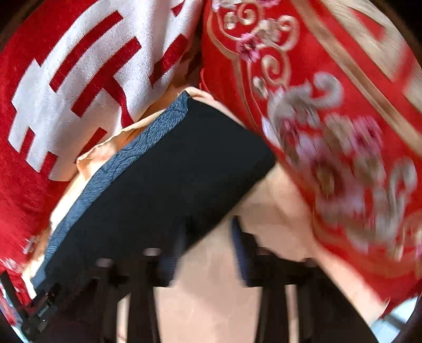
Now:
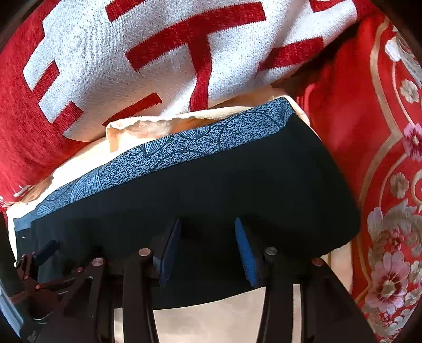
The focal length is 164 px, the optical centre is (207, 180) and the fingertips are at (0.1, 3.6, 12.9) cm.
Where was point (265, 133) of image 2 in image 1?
[175, 123]
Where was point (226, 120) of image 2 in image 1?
[149, 126]
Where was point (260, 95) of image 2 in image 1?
[168, 97]
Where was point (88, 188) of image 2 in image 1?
[76, 213]
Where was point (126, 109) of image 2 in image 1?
[85, 145]
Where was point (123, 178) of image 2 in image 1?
[96, 194]
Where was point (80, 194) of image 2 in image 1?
[72, 220]
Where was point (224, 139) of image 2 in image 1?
[149, 140]
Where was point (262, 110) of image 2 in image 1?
[171, 108]
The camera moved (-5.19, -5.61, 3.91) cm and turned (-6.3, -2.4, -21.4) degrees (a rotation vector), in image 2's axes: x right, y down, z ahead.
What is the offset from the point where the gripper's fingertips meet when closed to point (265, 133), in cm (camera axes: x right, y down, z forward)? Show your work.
Same point in image 1: (175, 123)
Lens distortion: too large to triangulate
Estimated depth: about 13.9 cm
Right of the camera: about 5.3 cm
Down from the camera: about -4.2 cm
From the fingertips = (right, down, depth) - fingertips = (5.3, -4.2, 13.9) - (0.1, 3.6, 12.9) = (5.2, -7.8, 1.0) cm
Between the fingers? no
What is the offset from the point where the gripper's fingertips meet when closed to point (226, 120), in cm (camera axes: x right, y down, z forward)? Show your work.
Same point in image 1: (149, 126)
Lens distortion: too large to triangulate
Estimated depth: about 14.8 cm
Right of the camera: about 1.9 cm
Down from the camera: about -5.7 cm
From the fingertips = (right, down, depth) - fingertips = (1.9, -5.7, 14.8) - (0.1, 3.6, 12.9) = (1.8, -9.3, 1.9) cm
Between the fingers? no
